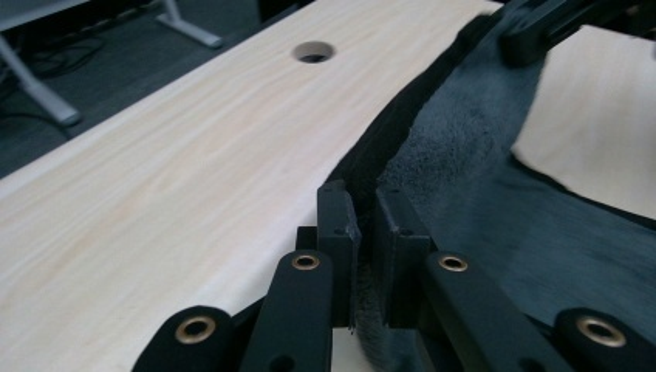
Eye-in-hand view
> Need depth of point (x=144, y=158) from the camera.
Approx. 28.8 cm.
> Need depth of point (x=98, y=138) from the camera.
Approx. 30.6 cm.
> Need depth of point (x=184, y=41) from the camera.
Approx. 180.2 cm.
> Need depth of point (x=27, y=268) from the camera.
Approx. 22.5 cm.
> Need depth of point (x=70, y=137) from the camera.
Approx. 134.1 cm.
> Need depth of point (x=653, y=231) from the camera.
Approx. 22.7 cm.
